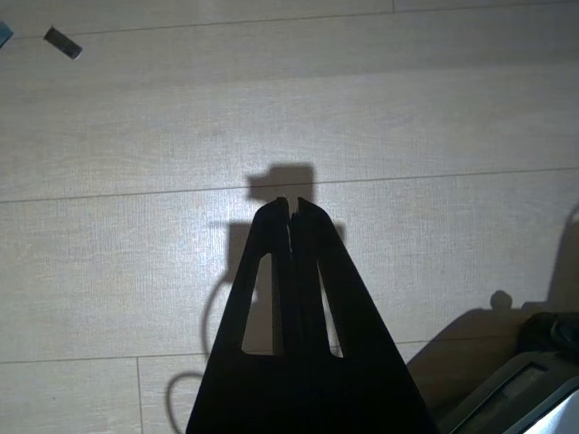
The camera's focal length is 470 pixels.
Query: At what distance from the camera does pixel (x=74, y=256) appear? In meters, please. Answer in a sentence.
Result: It's 0.552 m away.
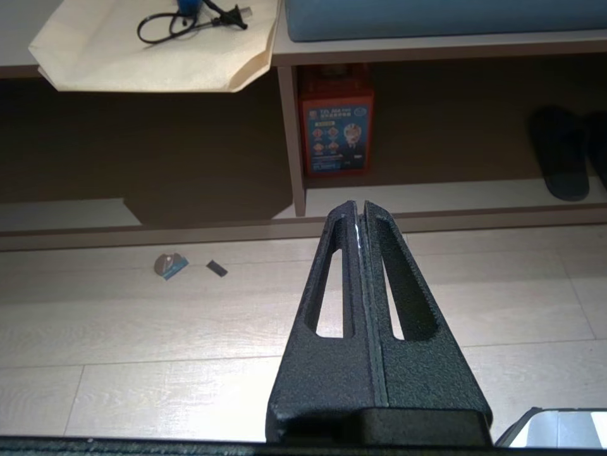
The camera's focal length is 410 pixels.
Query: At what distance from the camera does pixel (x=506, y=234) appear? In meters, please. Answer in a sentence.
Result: It's 0.856 m away.
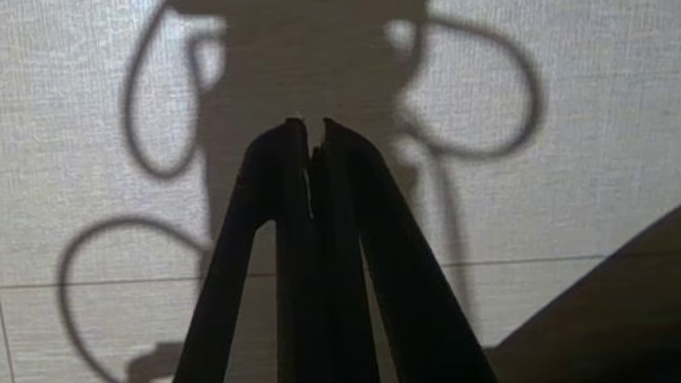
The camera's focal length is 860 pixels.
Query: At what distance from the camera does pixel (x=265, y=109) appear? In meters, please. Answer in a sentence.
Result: It's 0.459 m away.
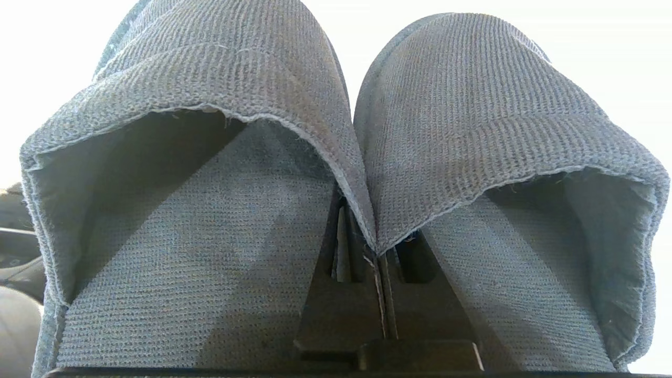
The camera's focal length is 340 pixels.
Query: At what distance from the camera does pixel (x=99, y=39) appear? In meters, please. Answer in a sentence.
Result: It's 0.414 m away.
